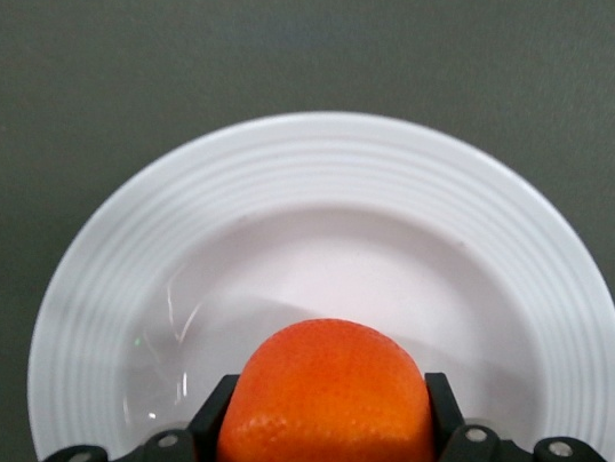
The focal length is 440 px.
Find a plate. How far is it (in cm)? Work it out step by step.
Pixel: (376, 222)
Edges: (49, 284), (605, 288)
Size in the image = sqrt((605 - 49)^2 + (288 - 284)^2) = 556 px
Physical size: about 19.4 cm
Distance = focal length * physical size / size in the image = 440 * 19.4 / 556 = 15.4 cm
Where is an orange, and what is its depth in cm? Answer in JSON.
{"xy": [326, 431], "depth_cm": 10.9}
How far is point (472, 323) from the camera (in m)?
0.176
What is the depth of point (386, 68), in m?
0.173
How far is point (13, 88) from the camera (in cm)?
17.3
